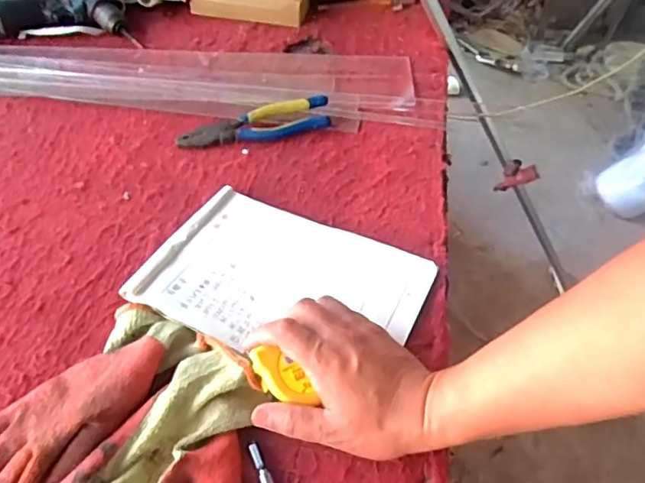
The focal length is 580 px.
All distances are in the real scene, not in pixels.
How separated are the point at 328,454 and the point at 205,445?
0.10 metres

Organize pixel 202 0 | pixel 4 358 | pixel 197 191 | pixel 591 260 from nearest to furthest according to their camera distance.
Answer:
pixel 4 358 < pixel 197 191 < pixel 202 0 < pixel 591 260

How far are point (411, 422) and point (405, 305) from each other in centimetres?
14.5

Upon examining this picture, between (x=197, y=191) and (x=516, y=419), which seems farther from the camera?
(x=197, y=191)

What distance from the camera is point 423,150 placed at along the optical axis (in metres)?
0.73

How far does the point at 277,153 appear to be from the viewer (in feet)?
2.37

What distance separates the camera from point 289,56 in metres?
0.87

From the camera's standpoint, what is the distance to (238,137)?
0.73 meters

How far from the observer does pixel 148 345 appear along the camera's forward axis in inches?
20.08

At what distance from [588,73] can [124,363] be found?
2.49m

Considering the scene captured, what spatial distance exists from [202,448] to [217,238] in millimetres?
230

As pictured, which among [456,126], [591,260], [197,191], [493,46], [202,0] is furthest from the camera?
[493,46]

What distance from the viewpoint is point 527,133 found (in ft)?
7.21

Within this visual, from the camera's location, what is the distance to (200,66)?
84.9cm

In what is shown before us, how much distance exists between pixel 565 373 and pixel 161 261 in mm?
383

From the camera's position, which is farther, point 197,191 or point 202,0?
point 202,0

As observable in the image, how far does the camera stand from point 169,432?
471 millimetres

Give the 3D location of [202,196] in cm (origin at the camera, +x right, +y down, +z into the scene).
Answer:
(-14.1, -5.3, 68.2)

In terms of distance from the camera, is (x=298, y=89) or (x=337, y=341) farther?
(x=298, y=89)

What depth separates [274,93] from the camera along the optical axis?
798mm

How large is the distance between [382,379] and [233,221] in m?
0.27

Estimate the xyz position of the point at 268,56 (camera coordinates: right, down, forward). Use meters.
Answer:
(-0.080, -0.276, 0.863)

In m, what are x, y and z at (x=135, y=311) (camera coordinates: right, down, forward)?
(-0.173, 0.065, 0.535)
